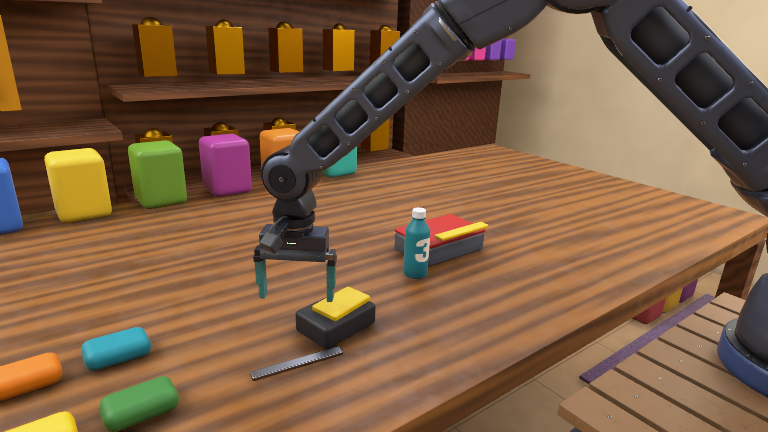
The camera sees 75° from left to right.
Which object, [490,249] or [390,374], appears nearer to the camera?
[390,374]

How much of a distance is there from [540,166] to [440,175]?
1.572ft

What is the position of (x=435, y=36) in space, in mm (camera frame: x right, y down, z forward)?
(68, -236, 662)

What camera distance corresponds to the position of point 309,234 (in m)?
0.84

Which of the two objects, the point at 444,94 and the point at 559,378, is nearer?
the point at 559,378

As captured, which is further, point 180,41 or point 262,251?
point 180,41

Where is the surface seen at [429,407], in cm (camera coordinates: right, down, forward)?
(6.9, 29.2, 76.8)

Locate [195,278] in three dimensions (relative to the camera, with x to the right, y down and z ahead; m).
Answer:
(-0.418, 0.139, 1.118)

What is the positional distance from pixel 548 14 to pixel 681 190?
59.04 inches

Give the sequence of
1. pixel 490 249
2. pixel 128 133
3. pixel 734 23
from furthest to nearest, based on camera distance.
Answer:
pixel 734 23 > pixel 128 133 > pixel 490 249

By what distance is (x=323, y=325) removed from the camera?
0.89m

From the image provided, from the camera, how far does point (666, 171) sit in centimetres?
311.1

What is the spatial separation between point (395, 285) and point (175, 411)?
0.52m

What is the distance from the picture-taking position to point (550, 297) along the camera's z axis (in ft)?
3.59

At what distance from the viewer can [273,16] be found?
8.318ft

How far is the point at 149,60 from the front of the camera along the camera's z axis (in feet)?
6.73

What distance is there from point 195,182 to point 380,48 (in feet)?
3.90

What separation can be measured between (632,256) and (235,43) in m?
1.82

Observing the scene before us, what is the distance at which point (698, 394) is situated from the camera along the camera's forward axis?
728mm

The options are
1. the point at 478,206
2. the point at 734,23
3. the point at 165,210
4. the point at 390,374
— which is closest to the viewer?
the point at 390,374

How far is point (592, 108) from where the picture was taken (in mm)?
3418

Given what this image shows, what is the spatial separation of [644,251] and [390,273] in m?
0.70

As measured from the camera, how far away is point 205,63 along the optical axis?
7.897ft
